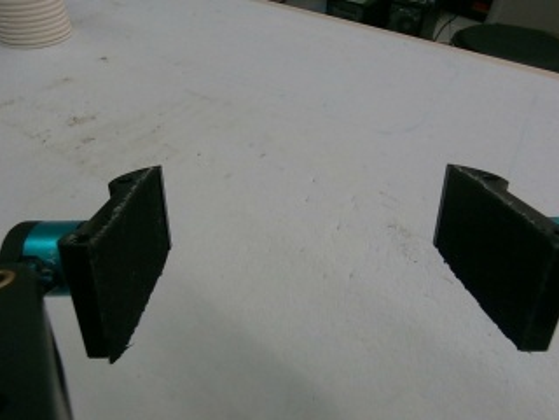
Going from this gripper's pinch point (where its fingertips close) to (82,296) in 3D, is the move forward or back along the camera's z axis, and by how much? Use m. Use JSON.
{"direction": "back", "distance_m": 0.040}

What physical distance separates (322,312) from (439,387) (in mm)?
56

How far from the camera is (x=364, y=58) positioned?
389mm

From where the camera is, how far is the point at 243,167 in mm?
254

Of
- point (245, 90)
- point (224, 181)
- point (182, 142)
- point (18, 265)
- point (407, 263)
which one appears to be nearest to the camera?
point (18, 265)

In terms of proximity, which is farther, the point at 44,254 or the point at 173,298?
the point at 173,298

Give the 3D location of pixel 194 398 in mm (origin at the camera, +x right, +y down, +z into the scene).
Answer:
(-34, 74, 149)

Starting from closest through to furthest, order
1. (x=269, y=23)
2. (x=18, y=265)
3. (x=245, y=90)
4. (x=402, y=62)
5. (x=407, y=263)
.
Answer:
(x=18, y=265) → (x=407, y=263) → (x=245, y=90) → (x=402, y=62) → (x=269, y=23)

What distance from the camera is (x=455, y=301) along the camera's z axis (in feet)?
0.611

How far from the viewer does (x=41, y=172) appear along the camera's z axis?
0.241 meters

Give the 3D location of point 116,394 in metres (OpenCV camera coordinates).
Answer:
(-0.065, 0.073, 0.148)

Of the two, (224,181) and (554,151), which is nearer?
(224,181)

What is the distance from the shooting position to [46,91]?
316 millimetres

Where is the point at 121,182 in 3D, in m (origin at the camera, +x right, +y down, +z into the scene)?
(-0.041, -0.007, 0.096)

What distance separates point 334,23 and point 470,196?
42.8cm

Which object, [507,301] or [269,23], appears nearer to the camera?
[507,301]

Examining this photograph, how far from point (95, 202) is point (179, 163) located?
5.8 centimetres

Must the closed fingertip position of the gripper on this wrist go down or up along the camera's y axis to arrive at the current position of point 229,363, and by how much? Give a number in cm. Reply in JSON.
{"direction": "down", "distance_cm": 5.8}

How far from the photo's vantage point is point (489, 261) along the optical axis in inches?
3.58

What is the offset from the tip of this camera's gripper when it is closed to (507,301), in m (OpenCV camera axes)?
(0.044, 0.014, -0.027)

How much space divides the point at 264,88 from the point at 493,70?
0.232 meters

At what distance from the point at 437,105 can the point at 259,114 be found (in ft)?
0.502

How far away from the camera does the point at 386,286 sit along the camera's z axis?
0.626 ft

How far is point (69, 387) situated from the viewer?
5.87 inches

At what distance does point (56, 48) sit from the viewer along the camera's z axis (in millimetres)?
384

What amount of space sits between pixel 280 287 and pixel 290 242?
3.0cm

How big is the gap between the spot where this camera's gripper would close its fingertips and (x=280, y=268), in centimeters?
8.6
